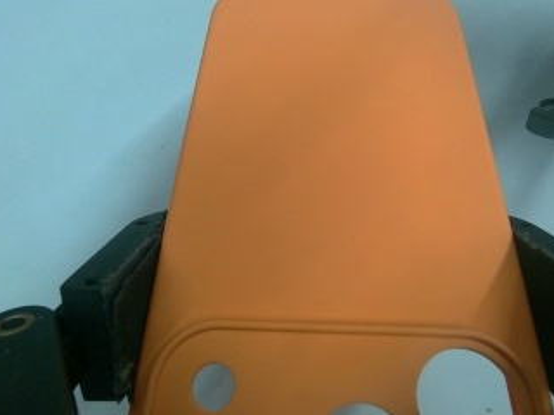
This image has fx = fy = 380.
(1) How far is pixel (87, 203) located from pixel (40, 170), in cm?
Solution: 2.8 centimeters
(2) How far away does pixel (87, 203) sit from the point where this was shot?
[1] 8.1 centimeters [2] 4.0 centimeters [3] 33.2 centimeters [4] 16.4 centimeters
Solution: [4] 16.4 centimeters
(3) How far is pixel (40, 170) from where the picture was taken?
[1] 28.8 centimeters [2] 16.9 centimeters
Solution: [2] 16.9 centimeters
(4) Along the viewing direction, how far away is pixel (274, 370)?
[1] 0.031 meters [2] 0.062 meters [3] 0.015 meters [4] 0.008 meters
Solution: [2] 0.062 meters
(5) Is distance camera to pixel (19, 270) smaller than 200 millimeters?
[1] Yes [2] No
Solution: [1] Yes
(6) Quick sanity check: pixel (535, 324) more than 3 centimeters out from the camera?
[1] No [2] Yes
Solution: [2] Yes
